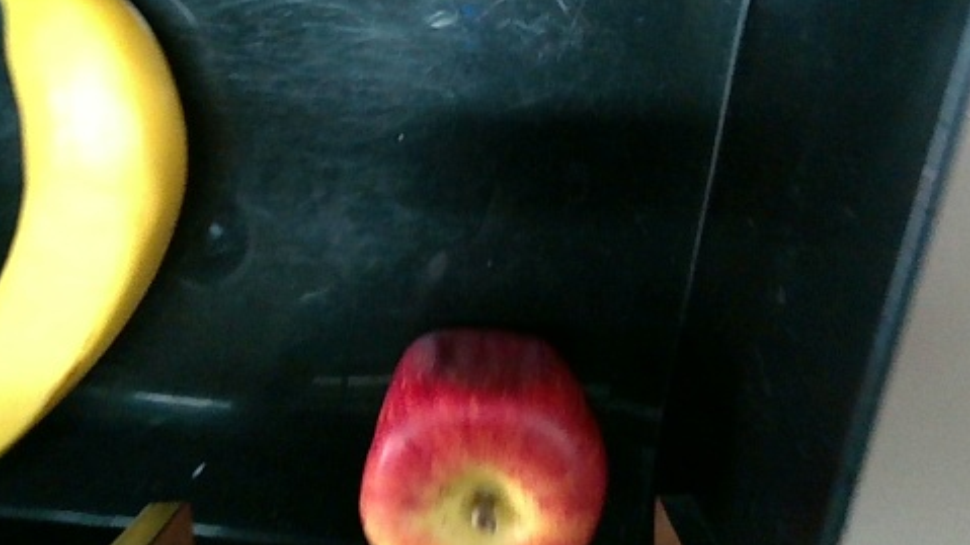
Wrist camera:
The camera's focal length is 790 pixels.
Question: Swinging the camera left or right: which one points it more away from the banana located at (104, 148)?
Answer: right

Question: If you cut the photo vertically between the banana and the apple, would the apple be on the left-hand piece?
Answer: no

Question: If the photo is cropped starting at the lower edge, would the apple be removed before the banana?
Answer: yes

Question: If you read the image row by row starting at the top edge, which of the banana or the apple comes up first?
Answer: the banana

